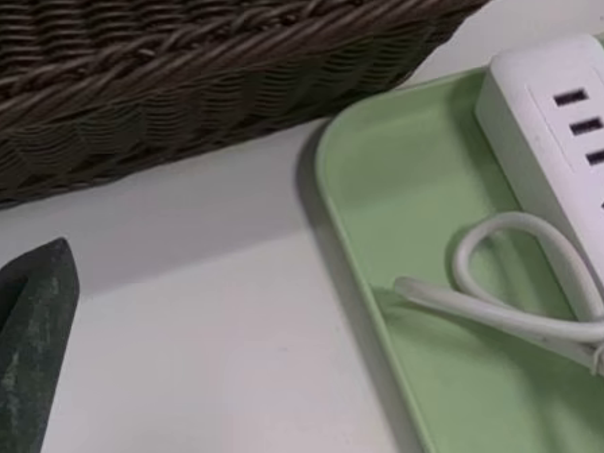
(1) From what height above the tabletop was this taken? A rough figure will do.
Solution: 30 centimeters
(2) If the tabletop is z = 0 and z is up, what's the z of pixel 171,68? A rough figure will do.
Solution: 10 centimeters
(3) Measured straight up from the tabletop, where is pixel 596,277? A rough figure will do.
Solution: 3 centimeters
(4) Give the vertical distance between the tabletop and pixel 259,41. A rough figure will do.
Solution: 10 centimeters
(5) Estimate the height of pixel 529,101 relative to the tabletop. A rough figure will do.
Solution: 3 centimeters
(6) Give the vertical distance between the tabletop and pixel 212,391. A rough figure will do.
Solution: 0 centimeters
